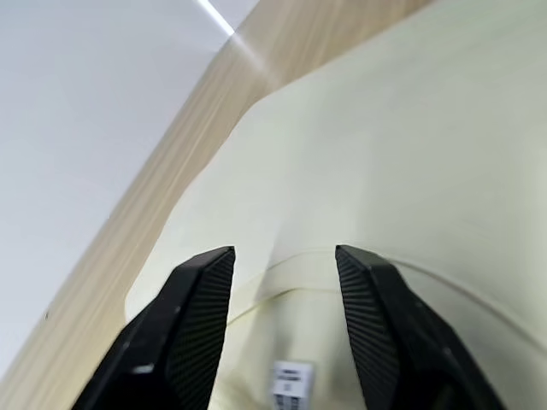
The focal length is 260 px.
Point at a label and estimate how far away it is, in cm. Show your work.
Position in the image: (291, 380)
Edges: (272, 385), (311, 385)
Size in the image = 311 - 272 = 39 px
Real size ≈ 1.5 cm
Distance = focal length × real size / size in the image = 260 × 1.5 / 39 = 10.0 cm
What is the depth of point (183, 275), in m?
0.07
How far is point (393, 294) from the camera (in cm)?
6.3
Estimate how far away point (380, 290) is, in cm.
6.4
